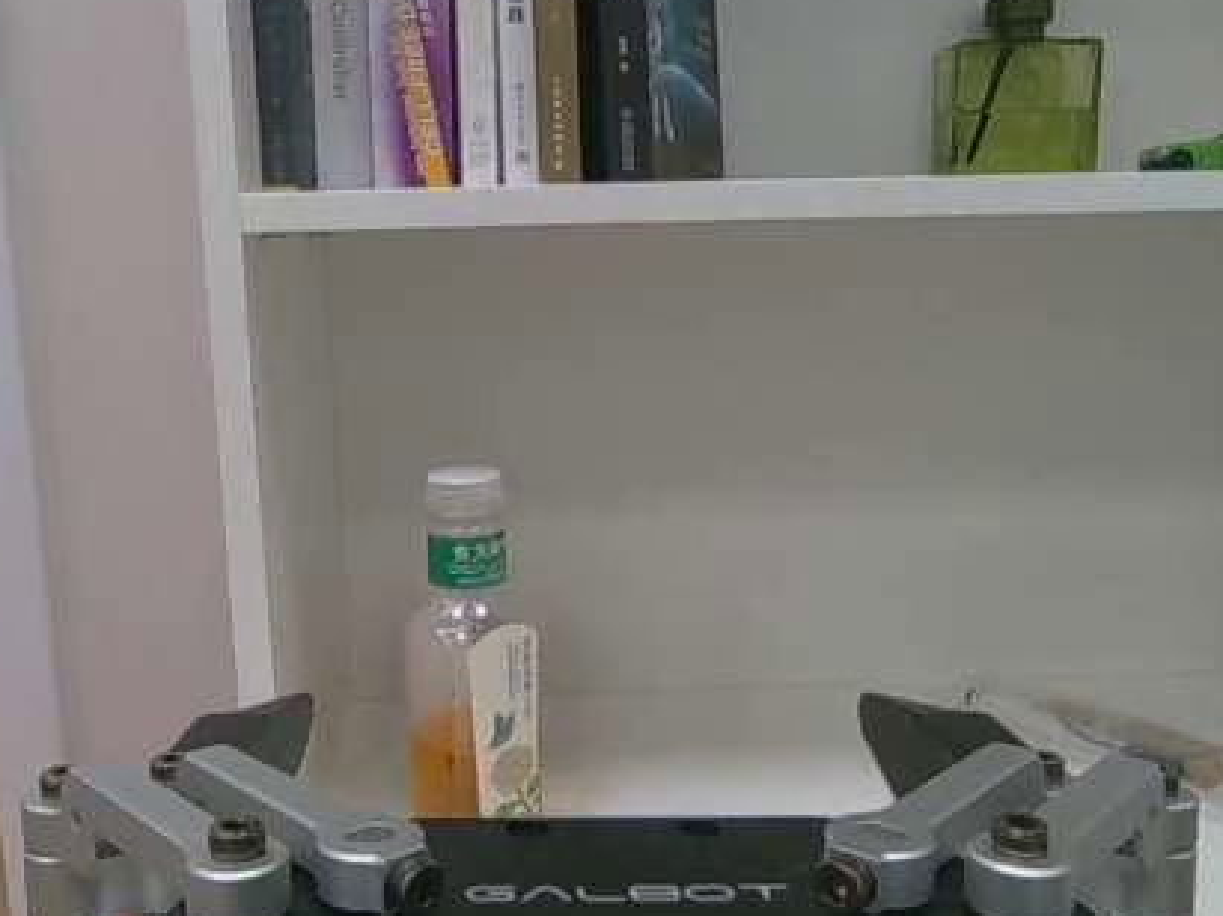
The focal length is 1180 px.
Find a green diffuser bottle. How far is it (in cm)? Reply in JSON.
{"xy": [1016, 90], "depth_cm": 72.3}
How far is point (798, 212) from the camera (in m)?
0.506
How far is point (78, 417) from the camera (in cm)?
79.7
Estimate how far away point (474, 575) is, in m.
0.595
